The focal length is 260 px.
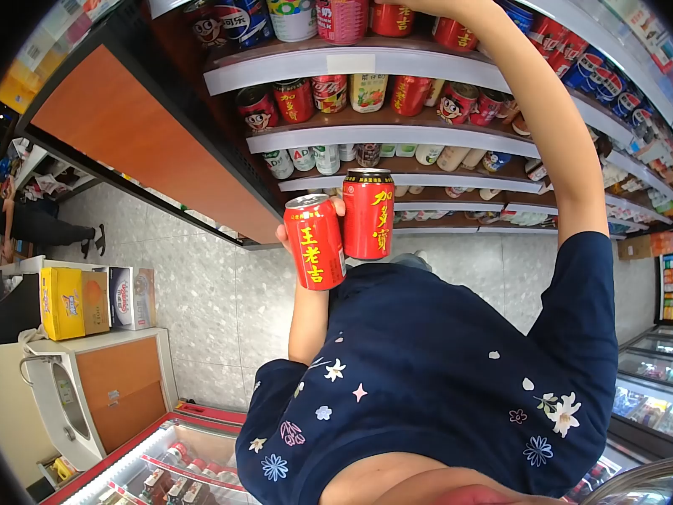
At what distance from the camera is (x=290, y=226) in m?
0.299

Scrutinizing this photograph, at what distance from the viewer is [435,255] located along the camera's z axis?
1.460 m

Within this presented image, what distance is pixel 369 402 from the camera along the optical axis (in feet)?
0.659

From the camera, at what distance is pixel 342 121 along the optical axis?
1.648 ft

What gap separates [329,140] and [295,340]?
438 mm

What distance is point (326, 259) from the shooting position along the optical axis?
0.303 metres

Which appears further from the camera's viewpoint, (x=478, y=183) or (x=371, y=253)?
(x=478, y=183)

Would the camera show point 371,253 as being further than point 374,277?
No

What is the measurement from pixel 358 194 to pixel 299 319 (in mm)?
226

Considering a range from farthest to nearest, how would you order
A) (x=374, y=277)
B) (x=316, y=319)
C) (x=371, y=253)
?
1. (x=374, y=277)
2. (x=316, y=319)
3. (x=371, y=253)

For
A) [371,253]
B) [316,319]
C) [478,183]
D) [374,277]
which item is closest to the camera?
[371,253]

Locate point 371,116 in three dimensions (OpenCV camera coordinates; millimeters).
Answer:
(71, -289, 487)

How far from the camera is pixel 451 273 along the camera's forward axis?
146.4 centimetres

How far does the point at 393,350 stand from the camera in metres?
0.236

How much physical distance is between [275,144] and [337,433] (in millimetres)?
556

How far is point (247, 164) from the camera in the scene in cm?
50.2

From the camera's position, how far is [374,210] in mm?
310

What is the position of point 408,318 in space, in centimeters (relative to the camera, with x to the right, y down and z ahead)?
(8.3, 7.6, 28.6)

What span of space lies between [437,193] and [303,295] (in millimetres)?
816

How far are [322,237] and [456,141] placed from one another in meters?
0.520

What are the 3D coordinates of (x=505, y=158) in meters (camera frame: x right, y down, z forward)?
(0.506, -0.296, 0.619)

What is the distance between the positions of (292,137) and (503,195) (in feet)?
3.017
